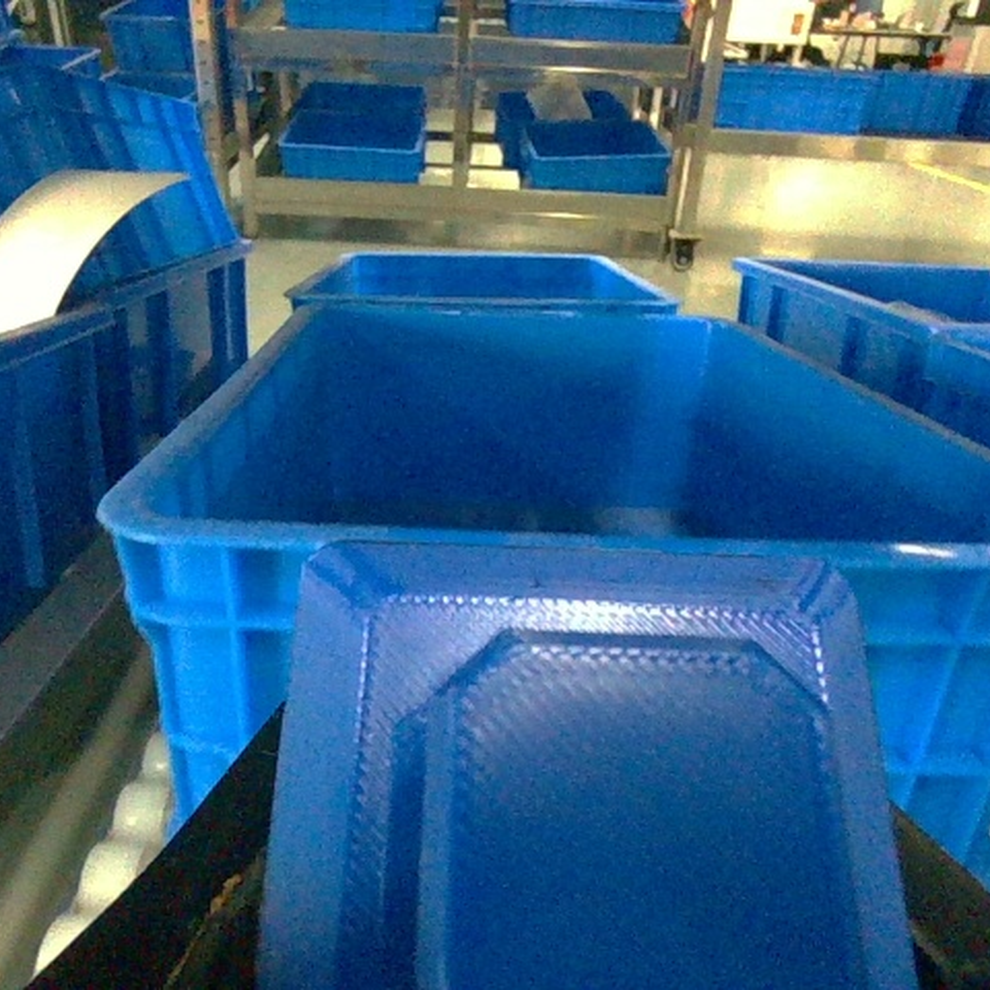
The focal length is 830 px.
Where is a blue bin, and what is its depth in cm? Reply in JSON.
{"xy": [541, 751], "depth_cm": 6.1}
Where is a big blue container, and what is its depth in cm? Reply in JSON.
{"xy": [564, 283], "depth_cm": 103.1}
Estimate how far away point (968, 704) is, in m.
0.26
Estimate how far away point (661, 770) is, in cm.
6.1
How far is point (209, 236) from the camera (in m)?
0.89
